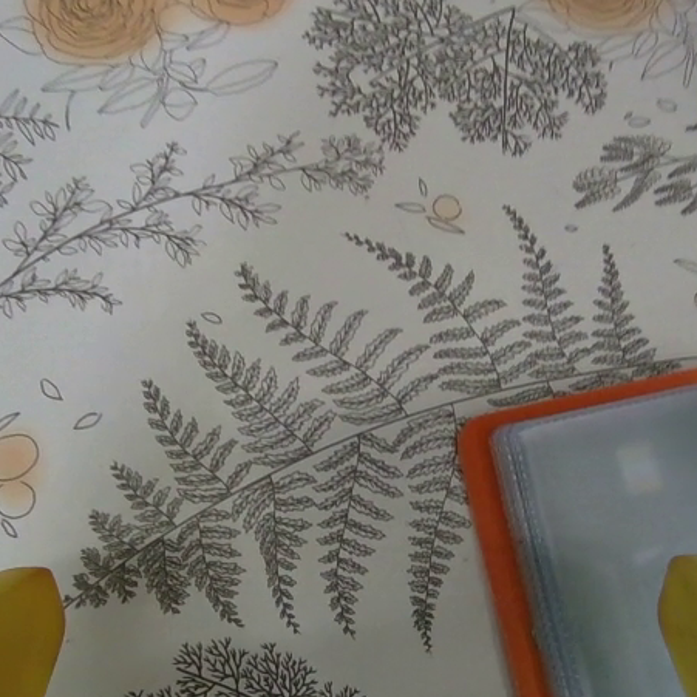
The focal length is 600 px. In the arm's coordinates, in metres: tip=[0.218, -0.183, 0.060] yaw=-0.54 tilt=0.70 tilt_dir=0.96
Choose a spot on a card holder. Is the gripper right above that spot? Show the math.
Card holder: at (618, 487)
Where the gripper would land: (345, 570)
Gap right in the picture ≈ 0.061 m
Gap up in the picture ≈ 0.018 m
Picture right, in the arm's axes = (cos(yaw), sin(yaw)) = (cos(-0.54), sin(-0.54)) = (0.858, -0.514)
Picture up, in the arm's axes = (-sin(yaw), cos(yaw)) = (0.514, 0.858)
Move = gap right * picture right + gap up * picture up = 0.061 * (0.858, -0.514) + 0.018 * (0.514, 0.858) = (0.062, -0.016) m
Goal = tip + move = (0.218, -0.183) + (0.062, -0.016) = (0.280, -0.199) m
Length of the move = sqrt(0.062^2 + (-0.016)^2) = 0.064 m
Lined up (within 0.02 m)? 0.064 >= 0.02, so no
